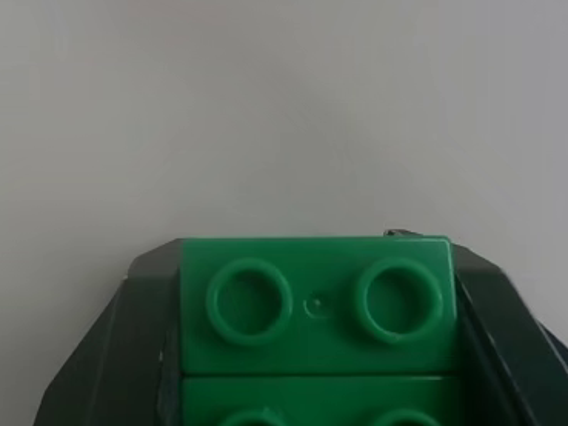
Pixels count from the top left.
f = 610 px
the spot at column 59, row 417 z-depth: 2 inches.
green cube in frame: Y.
